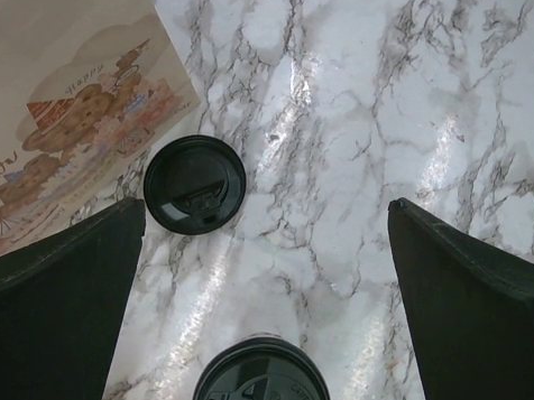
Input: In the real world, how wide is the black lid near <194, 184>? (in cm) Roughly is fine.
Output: Maybe 9 centimetres.
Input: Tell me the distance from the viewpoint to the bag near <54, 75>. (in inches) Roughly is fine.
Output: Estimated at 9 inches.
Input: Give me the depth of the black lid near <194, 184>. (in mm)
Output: 407 millimetres from the camera.
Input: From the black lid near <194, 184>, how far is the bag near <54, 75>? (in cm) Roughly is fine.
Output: My estimate is 20 centimetres.
